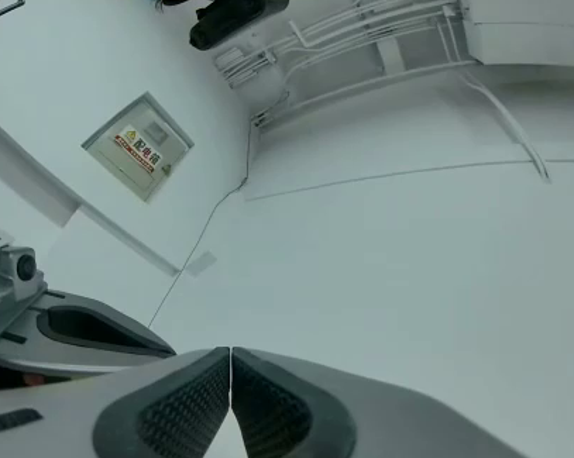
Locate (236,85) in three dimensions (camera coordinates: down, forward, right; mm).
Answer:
(-1310, 1699, -395)

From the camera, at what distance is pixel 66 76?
602mm

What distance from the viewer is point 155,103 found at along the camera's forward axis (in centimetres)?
108.9

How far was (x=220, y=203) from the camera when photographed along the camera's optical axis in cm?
143.9

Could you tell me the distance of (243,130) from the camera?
5.864 feet

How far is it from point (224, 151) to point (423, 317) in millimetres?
1582

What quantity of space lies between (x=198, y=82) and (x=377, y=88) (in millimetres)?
1384

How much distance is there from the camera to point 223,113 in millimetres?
1603

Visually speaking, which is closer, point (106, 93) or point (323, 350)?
point (323, 350)

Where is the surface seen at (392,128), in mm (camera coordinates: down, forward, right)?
(-617, 1277, 681)

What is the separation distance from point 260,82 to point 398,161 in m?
1.339

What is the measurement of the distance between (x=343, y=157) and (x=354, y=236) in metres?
0.601

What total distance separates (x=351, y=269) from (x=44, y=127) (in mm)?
1534

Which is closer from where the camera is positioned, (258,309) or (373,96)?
(258,309)

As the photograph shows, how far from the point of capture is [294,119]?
1.863m

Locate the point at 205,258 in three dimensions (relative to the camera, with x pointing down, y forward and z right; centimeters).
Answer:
(18.0, 121.1, -48.9)

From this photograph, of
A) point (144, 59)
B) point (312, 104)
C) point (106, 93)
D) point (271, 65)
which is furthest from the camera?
point (312, 104)

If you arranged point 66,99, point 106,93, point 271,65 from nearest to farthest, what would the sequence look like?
1. point 66,99
2. point 106,93
3. point 271,65

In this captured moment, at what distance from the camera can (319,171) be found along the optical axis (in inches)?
52.79

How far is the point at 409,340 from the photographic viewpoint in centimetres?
60.9

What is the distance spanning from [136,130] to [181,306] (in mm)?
1116

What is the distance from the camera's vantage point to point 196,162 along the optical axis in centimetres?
132.5

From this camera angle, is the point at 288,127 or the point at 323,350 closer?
the point at 323,350
